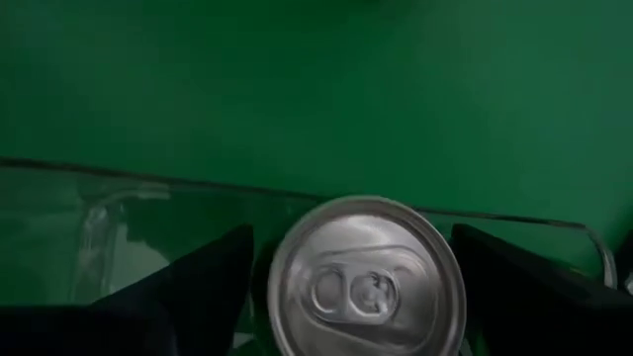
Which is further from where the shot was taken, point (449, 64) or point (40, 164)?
point (449, 64)

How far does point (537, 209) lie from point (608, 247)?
3.66 inches

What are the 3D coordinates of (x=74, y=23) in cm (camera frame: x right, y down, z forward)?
(-13.4, -8.6, 17.5)

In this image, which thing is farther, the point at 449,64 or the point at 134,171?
the point at 449,64

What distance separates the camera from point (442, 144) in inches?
9.47

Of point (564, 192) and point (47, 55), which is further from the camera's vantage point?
point (564, 192)

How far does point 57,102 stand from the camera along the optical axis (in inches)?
6.88

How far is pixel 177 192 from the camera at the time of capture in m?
0.193

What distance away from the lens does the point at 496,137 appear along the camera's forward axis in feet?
0.830

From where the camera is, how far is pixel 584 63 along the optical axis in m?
0.274

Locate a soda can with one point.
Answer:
[366, 277]

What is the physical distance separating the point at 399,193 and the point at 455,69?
10.3cm

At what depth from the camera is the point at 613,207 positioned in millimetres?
291

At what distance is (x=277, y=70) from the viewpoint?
206mm

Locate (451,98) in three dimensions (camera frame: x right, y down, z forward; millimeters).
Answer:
(100, -62, 241)

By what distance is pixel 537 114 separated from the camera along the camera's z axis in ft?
0.862

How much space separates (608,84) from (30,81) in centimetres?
42.7

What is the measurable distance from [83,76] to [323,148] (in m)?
0.144
